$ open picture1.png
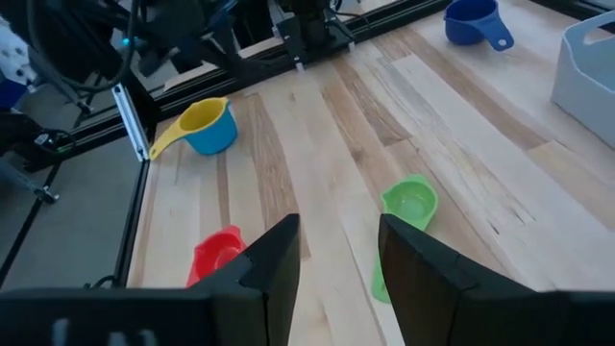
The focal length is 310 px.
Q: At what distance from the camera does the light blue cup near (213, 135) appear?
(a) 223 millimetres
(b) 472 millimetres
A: b
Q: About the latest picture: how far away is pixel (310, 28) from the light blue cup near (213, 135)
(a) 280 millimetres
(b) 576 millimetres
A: a
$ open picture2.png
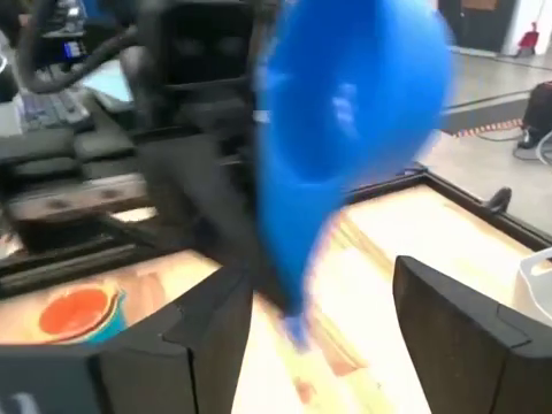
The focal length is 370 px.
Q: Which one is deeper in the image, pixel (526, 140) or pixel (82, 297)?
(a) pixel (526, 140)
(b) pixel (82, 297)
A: a
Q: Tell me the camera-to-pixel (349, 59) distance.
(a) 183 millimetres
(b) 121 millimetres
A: b
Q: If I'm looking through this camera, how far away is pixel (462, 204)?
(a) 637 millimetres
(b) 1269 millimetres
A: a
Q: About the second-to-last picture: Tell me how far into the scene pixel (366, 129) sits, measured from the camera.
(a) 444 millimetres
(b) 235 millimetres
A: a
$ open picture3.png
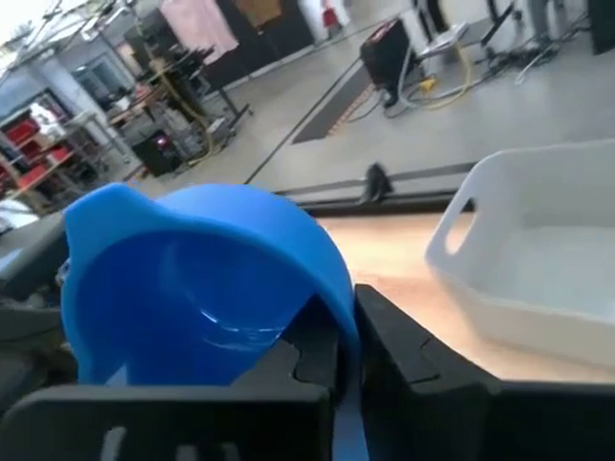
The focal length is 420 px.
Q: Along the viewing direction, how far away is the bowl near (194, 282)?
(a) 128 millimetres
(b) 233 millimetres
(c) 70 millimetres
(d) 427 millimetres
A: a
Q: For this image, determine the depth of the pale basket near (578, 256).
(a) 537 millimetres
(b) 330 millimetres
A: b
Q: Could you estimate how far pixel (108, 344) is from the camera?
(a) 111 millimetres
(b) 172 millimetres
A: a
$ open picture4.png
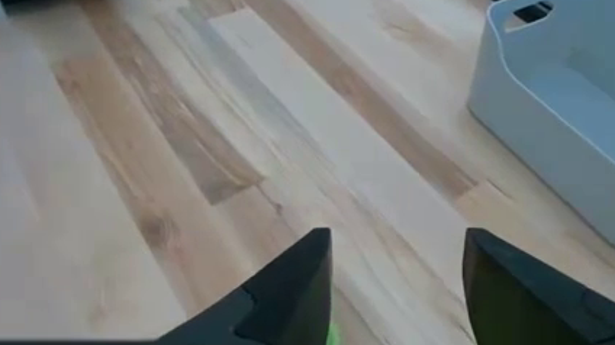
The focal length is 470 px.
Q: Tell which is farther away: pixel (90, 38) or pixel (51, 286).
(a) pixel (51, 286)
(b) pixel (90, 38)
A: b
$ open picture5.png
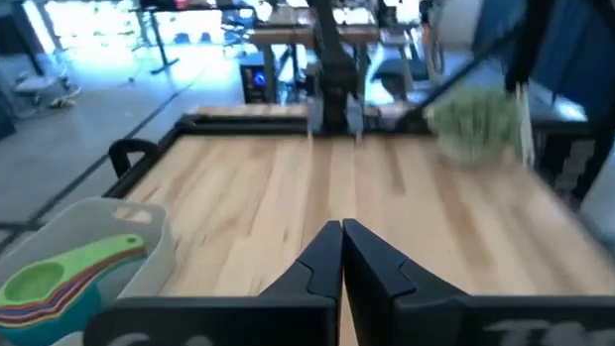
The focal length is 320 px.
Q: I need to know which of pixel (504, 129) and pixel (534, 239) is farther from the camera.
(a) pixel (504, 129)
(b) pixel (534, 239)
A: a
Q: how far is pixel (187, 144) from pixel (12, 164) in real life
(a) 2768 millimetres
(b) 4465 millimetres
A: a
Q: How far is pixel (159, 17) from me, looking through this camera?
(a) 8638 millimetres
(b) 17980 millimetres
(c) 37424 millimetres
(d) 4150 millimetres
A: d
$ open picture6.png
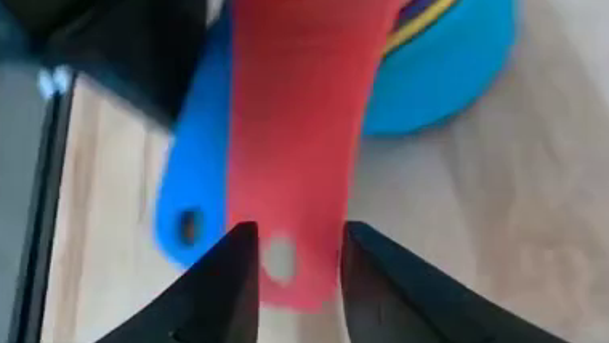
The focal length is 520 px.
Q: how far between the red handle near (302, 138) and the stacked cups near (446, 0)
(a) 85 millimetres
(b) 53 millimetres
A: b
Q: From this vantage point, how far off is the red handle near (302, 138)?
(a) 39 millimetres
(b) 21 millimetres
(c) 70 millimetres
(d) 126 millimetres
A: d
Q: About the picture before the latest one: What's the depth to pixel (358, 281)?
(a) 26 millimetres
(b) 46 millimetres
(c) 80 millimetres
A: c
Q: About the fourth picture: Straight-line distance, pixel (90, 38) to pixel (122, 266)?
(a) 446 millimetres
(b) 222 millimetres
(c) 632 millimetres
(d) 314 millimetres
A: b
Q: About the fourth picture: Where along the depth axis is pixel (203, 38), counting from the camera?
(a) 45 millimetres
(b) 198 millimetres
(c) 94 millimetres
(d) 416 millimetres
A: d
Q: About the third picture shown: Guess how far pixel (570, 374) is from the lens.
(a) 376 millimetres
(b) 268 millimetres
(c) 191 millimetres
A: b
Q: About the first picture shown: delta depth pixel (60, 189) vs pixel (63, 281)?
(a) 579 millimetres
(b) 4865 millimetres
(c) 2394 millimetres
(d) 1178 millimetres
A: a
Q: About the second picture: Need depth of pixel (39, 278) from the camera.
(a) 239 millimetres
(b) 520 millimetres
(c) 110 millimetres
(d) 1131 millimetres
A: b
